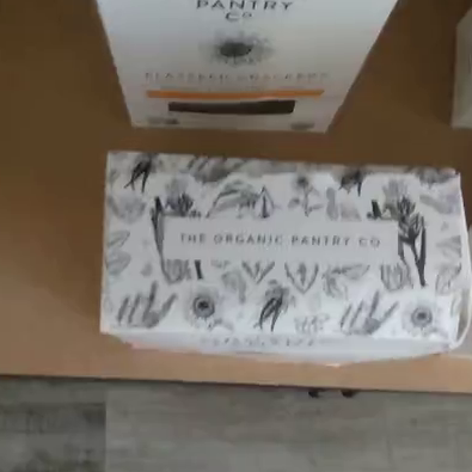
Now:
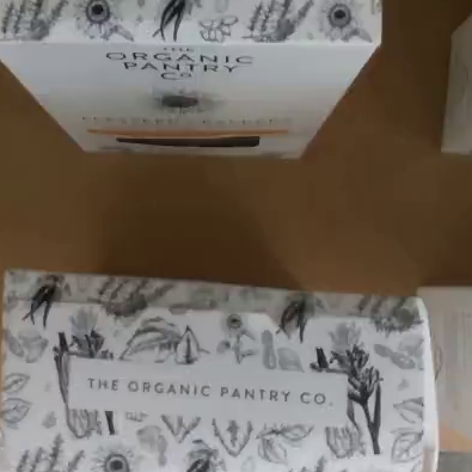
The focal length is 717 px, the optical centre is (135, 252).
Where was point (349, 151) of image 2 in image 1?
[370, 126]
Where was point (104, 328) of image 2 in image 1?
[193, 192]
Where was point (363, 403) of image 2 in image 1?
[411, 243]
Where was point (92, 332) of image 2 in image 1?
[183, 196]
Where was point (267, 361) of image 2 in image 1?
[330, 213]
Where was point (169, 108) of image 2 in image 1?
[224, 58]
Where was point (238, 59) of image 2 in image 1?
out of view
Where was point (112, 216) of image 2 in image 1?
hidden
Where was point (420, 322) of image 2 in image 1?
[456, 175]
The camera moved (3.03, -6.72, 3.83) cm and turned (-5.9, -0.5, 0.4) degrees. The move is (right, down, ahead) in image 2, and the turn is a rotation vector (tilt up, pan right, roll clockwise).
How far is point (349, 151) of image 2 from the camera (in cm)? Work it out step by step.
In image 1: (370, 126)
Lens distortion: small
With the camera's turn undone = (370, 126) rotated by (5.9, 0.5, -0.4) degrees = (382, 46)
Shift in y = 46 - 151 = -105 px
Pixels from centre = 46 - 252 = -206 px
Depth = (focal length * move down - pixels from centre * move ahead) / shift = (717 * (-6.72) - (-206) * 3.83) / (-105) = (-4818.24 - (-788.98)) / (-105) = -4029.26 / (-105) = 38.4 cm
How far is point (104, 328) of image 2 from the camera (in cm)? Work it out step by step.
In image 1: (193, 192)
Lens distortion: small
With the camera's turn undone = (193, 192) rotated by (5.9, 0.5, -0.4) degrees = (199, 116)
Shift in y = 116 - 328 = -212 px
Pixels from centre = 116 - 252 = -136 px
Depth = (focal length * move down - pixels from centre * move ahead) / shift = (717 * (-6.72) - (-136) * 3.83) / (-212) = (-4818.24 - (-520.88)) / (-212) = -4297.36 / (-212) = 20.3 cm
